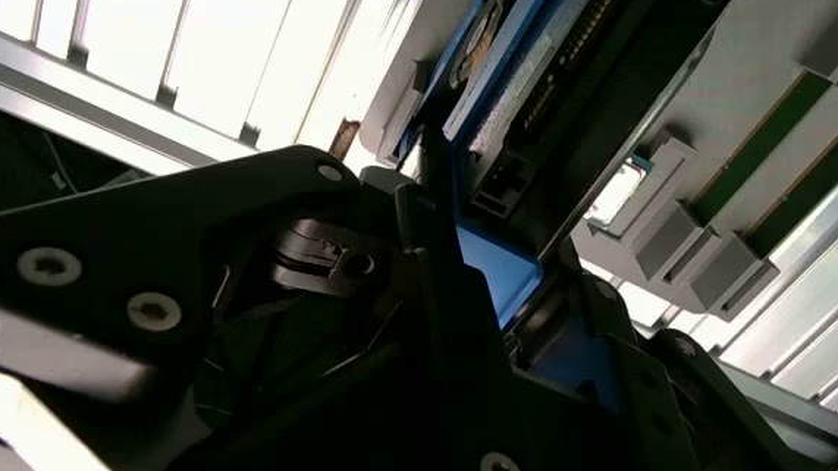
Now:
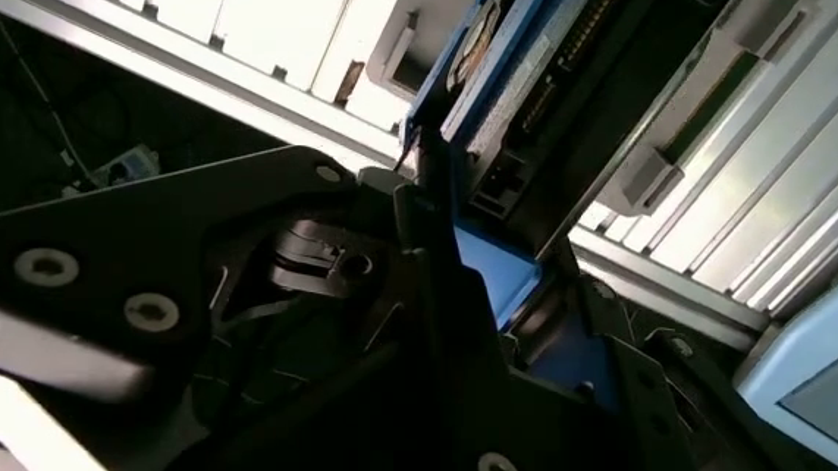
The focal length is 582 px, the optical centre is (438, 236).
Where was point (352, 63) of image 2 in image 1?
[344, 123]
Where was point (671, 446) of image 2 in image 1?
on the gripper
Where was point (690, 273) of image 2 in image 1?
[769, 376]
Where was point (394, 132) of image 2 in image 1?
hidden
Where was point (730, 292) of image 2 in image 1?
[817, 398]
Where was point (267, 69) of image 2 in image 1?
[233, 131]
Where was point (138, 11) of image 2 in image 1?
[62, 58]
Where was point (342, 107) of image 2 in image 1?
hidden
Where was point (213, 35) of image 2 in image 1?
[162, 89]
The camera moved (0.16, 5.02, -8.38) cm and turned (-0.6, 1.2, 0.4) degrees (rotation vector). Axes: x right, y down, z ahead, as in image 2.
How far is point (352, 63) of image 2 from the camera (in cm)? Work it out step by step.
Match in image 1: (344, 123)
Lens distortion: small
Without the rotation = (344, 123) rotated by (0.6, -1.2, -0.4) degrees = (330, 117)
Parallax in y = 117 - 63 = 54 px
Pixels from centre = 117 - 236 = -119 px
Depth = (focal length * move down - pixels from centre * move ahead) / parallax = (582 * 5.02 - (-119) * (-8.38)) / 54 = (2921.64 - 997.22) / 54 = 1924.42 / 54 = 35.6 cm
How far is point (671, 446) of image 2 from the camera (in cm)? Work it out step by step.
Match in image 1: it moves with the camera, so can't triangulate
Depth by eye ≈ 8.3 cm
